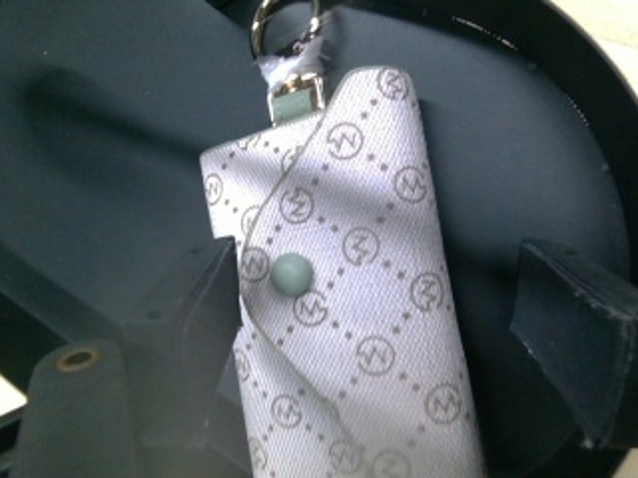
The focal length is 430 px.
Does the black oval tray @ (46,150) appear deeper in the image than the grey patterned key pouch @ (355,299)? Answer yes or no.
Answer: yes
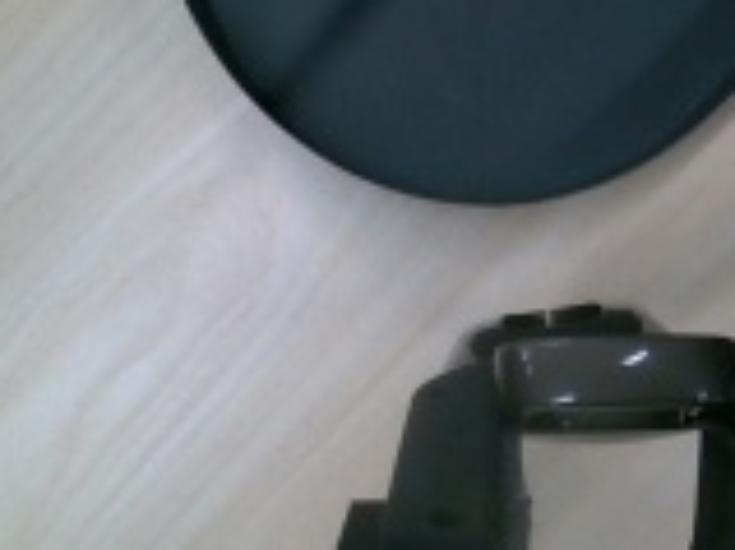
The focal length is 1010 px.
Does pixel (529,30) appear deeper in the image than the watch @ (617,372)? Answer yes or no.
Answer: yes
